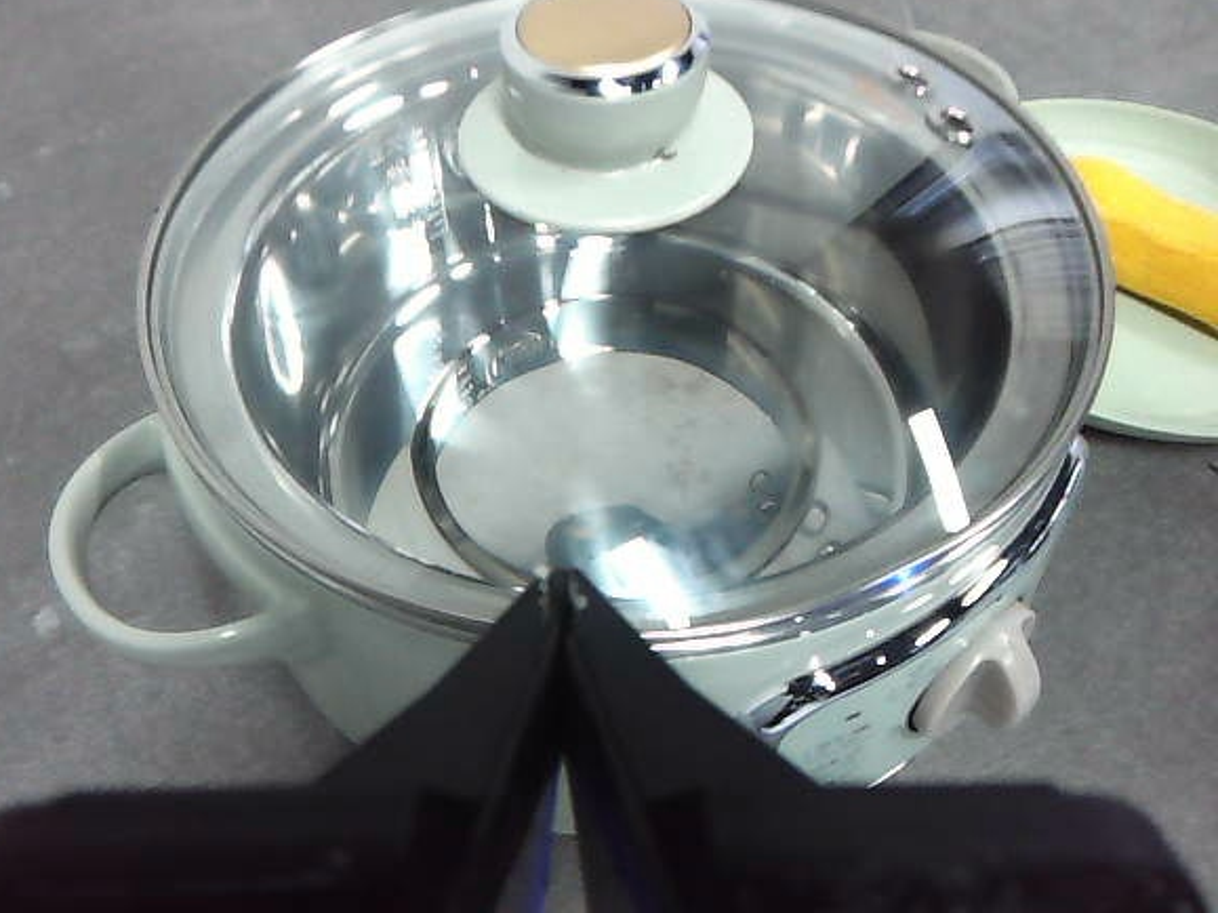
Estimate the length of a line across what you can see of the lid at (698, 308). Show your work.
Actual span ≈ 23.5 cm
Edges: (147, 279), (1102, 330)
Span in the image = √((1102 - 147)² + (330 - 279)²) = 956 px
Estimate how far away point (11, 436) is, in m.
0.400
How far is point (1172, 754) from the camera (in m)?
0.299
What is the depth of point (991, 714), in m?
0.235
